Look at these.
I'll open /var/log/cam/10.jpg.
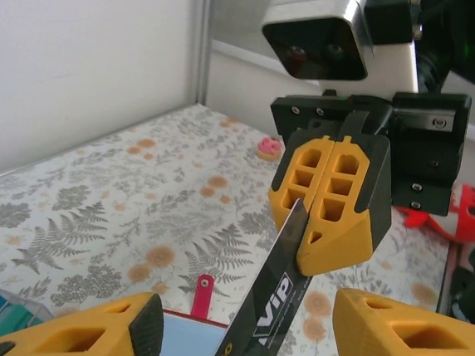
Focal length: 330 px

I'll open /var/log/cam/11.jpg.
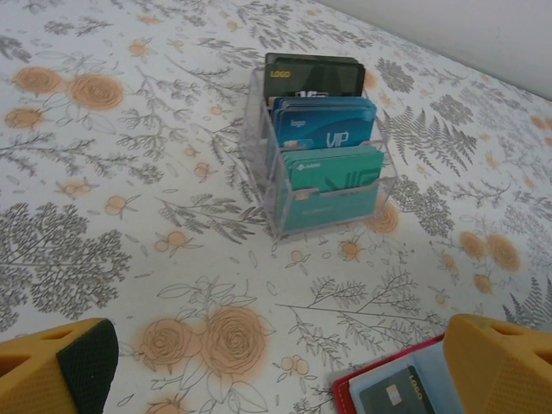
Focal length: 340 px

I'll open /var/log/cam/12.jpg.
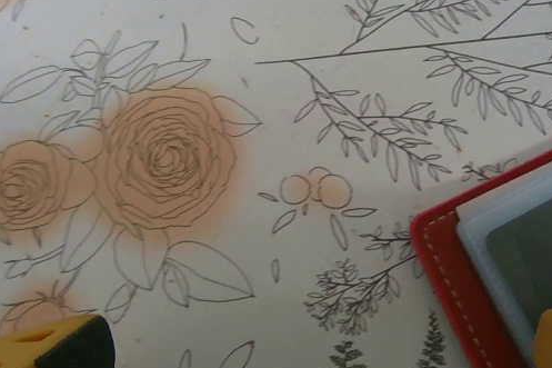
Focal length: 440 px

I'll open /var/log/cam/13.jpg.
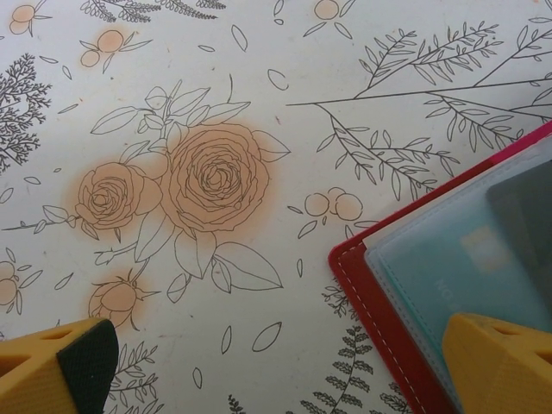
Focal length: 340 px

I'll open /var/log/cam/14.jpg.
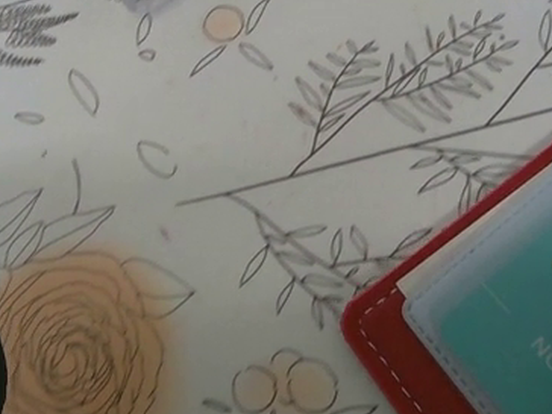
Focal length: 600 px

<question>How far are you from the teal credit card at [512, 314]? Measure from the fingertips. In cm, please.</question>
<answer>4.0 centimeters.</answer>
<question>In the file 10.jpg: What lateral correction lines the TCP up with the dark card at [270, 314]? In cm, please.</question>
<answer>1.0 centimeters right.</answer>
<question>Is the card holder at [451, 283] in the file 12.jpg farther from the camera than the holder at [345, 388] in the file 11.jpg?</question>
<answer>No.</answer>
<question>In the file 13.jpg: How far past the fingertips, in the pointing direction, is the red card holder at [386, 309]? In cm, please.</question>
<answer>1.2 centimeters.</answer>
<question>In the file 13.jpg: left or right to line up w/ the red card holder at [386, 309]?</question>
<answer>Right.</answer>
